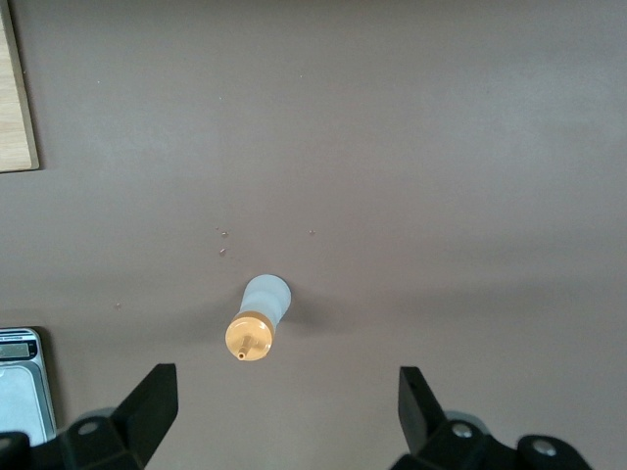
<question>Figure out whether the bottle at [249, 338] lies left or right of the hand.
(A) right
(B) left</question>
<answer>(B)</answer>
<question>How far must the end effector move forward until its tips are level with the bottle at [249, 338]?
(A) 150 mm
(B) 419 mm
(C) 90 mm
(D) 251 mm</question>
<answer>(D)</answer>
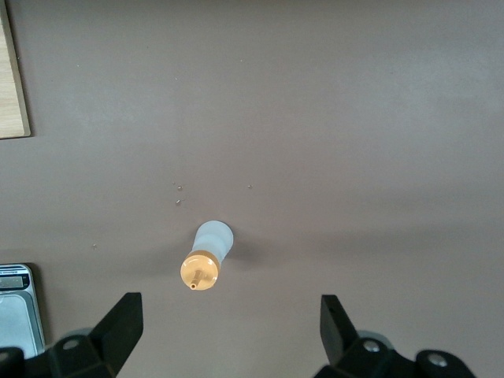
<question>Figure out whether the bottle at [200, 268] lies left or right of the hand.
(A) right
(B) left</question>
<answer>(B)</answer>
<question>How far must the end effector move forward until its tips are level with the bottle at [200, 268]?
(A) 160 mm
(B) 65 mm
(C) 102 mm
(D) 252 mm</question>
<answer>(D)</answer>
